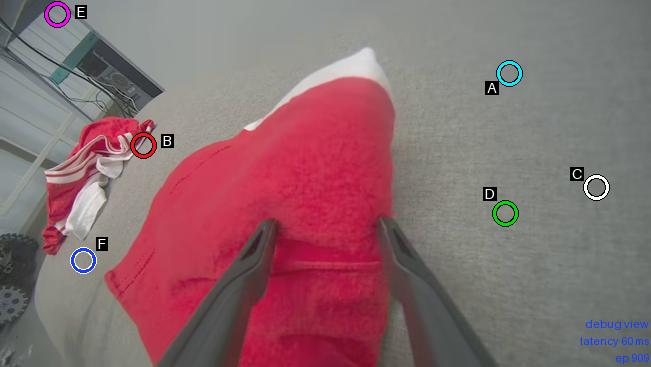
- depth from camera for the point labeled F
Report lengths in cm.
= 30.7
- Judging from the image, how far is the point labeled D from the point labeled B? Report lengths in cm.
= 43.7
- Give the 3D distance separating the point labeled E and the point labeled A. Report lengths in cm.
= 251.6
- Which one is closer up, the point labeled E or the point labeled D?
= point labeled D
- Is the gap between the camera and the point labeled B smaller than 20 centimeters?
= No.
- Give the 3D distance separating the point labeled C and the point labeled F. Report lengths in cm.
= 48.6
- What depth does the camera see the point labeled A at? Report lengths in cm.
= 15.8
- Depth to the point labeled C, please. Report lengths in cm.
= 11.1
